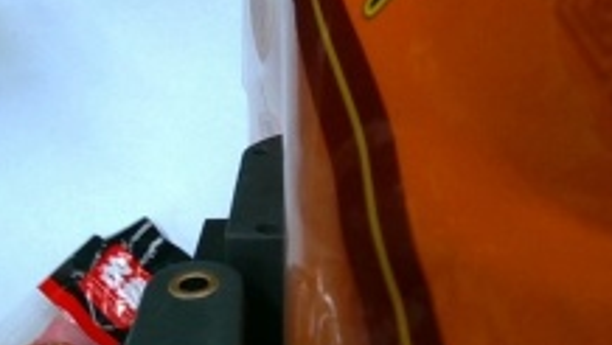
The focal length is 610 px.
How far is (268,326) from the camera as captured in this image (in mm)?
89

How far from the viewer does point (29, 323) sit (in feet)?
1.093

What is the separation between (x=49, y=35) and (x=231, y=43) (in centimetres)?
14.8

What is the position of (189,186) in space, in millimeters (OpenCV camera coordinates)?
(-74, 9, 391)

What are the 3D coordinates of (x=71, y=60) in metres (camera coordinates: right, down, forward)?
(-0.180, -0.087, 0.466)

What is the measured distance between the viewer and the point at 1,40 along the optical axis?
1.574 ft

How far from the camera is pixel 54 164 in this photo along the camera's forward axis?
0.402 metres

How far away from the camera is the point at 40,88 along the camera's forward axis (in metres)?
0.447

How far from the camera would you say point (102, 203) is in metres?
0.383

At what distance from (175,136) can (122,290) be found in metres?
0.123

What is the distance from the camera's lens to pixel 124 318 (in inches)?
12.76

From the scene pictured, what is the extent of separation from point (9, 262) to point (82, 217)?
1.85 inches

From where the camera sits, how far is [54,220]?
37.5 cm

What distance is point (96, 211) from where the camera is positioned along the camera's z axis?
1.242ft

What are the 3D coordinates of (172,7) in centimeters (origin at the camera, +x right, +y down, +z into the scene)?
(-11.2, -14.0, 50.9)

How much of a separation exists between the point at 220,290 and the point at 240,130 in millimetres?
344
